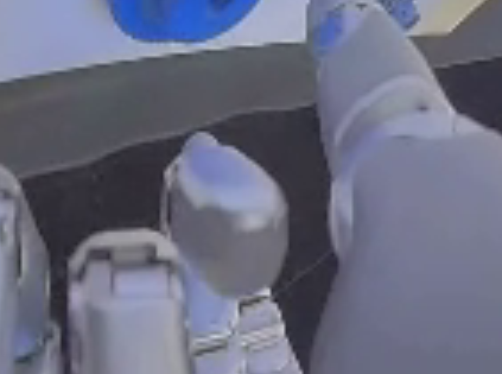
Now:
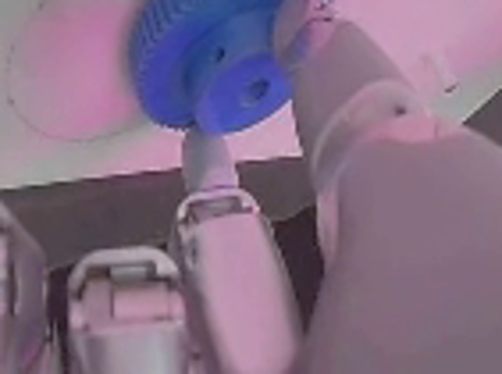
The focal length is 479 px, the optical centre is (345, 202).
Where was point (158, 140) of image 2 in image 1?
hidden
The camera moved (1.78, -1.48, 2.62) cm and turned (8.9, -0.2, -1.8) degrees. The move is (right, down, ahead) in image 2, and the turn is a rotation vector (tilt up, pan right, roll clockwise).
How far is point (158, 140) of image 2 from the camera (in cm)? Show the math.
Match in image 1: hidden, so can't triangulate
Depth by eye ≈ 17.3 cm
